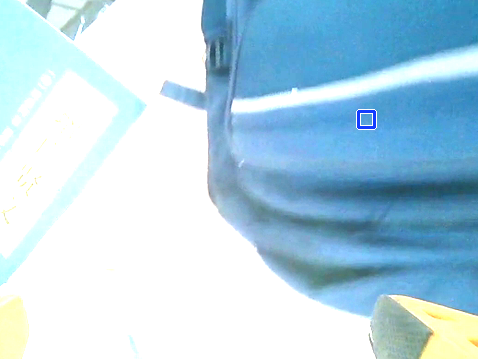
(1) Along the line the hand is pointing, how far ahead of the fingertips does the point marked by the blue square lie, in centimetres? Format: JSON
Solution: {"estimate_cm": 13.8}
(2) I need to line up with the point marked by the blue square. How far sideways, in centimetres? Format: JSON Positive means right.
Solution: {"right_cm": 9.6}
